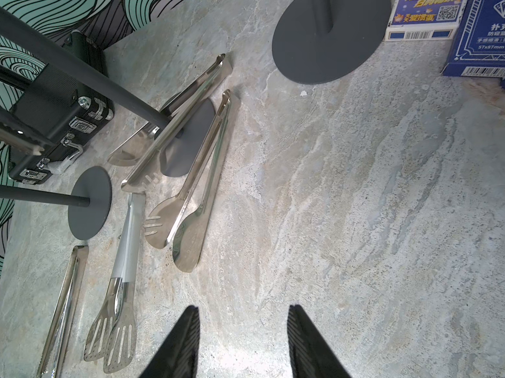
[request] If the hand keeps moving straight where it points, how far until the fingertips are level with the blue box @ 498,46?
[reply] Around 167 mm forward.
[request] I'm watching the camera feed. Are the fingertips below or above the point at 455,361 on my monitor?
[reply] The fingertips appear above the point at 455,361 in the photo.
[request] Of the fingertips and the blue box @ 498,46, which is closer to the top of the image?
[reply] The blue box @ 498,46 is closer to the top edge than the fingertips.
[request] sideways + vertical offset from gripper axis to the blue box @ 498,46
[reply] It's 229 mm right and 110 mm up.
